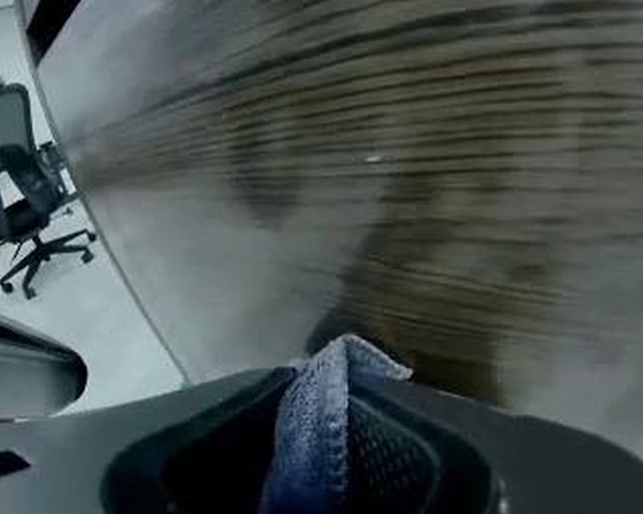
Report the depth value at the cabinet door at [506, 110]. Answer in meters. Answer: I'd estimate 0.051 meters.
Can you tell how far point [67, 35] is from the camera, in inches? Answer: It's 4.1 inches away.
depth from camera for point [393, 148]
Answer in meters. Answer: Depth: 0.067 meters.
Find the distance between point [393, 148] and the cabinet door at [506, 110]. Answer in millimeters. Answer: 26 millimeters or so.
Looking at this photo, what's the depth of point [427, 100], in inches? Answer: Around 2.3 inches.
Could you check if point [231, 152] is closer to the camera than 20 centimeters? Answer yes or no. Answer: yes
